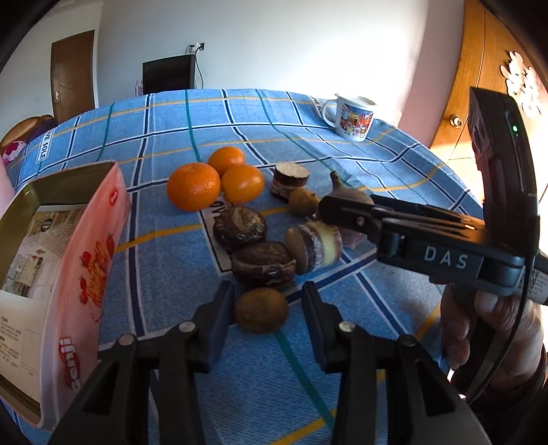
Q1. How much distance separates the camera from the blue checked tablecloth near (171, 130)?
A1. 0.292m.

Q2. Estimate the small brown kiwi's real width, not how big it looks in the image.
A2. 0.028m.

Q3. How much distance separates the camera from the small brown kiwi?
A3. 0.101m.

Q4. Give me the direct distance from the small brown kiwi near (262, 310) to the blue checked tablecloth.
A4. 0.325m.

